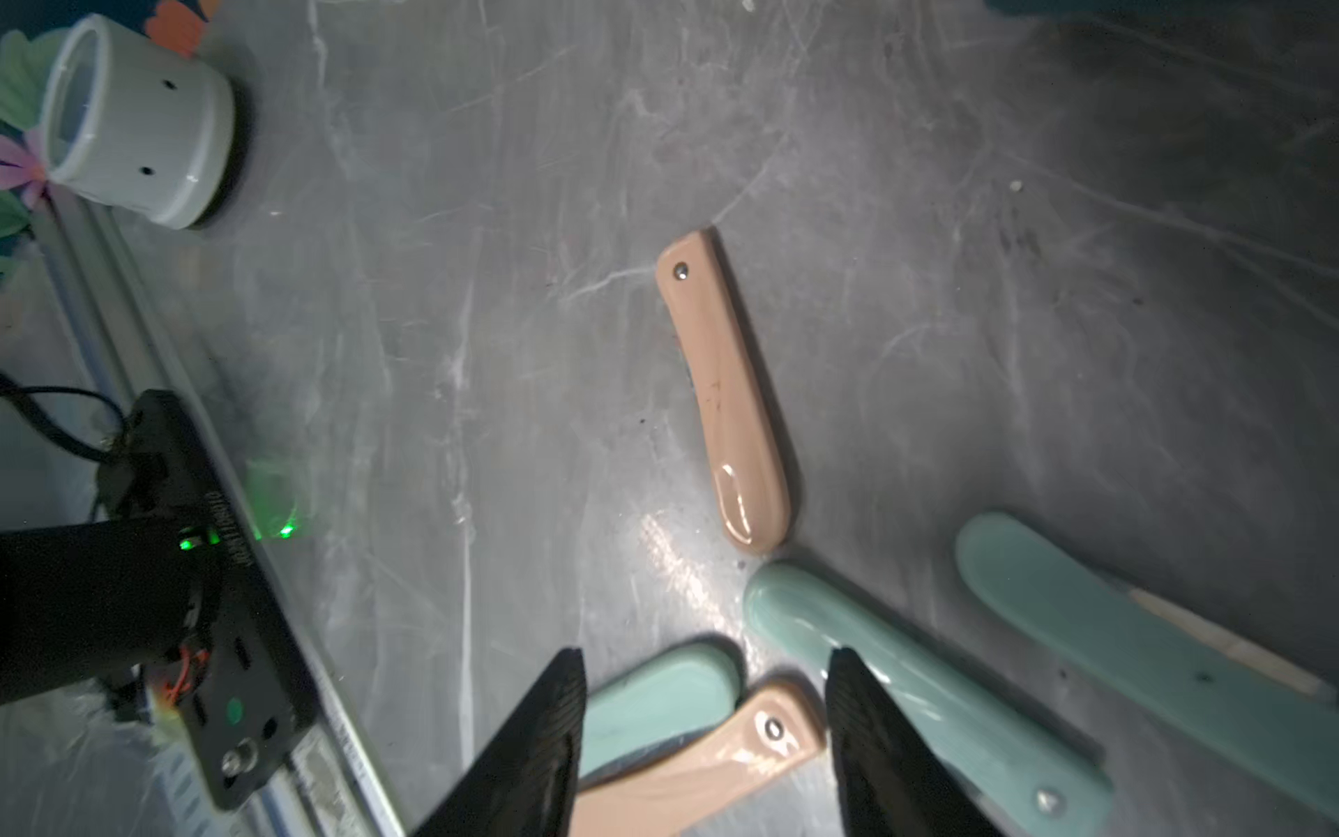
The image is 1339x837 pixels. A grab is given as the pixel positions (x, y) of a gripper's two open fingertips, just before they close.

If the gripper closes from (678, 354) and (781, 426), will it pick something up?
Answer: No

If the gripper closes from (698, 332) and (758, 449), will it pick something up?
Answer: No

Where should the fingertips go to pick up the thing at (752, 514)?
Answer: [[670, 409], [789, 367]]

